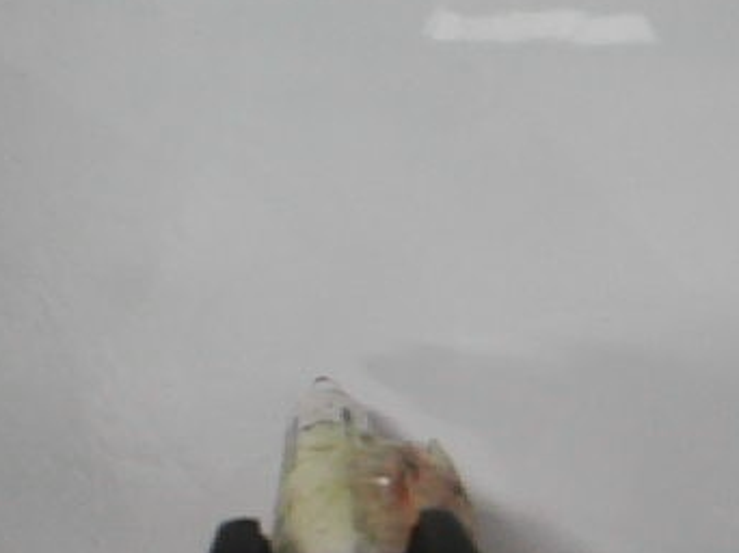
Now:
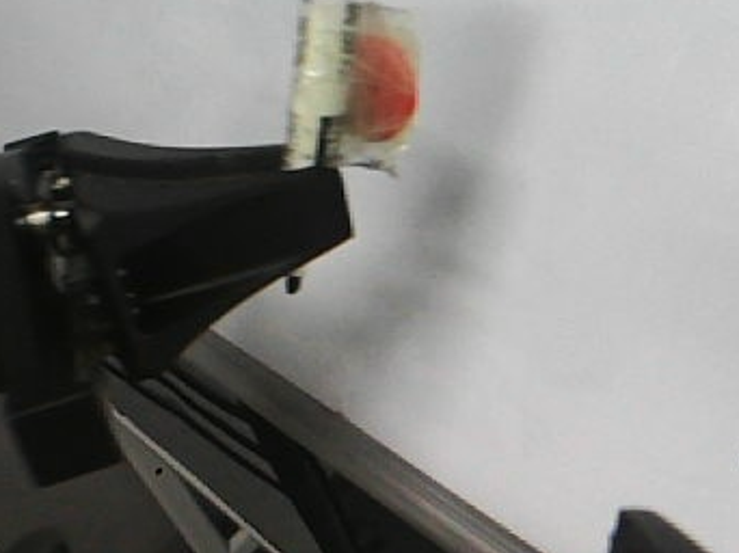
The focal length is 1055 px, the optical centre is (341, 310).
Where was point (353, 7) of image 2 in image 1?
moved
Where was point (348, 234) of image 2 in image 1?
moved
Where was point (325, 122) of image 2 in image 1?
moved
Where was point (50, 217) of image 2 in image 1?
moved
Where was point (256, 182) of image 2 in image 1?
moved
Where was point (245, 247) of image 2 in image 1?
moved
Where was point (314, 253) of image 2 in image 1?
moved
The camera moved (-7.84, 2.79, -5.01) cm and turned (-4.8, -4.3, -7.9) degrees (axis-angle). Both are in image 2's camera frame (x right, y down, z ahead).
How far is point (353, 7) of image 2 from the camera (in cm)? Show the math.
Match in image 1: it moved, so can't triangulate
Depth by eye ~ 27.4 cm
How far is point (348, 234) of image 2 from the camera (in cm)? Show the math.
Match in image 1: it moved, so can't triangulate
Depth by eye ~ 29.0 cm
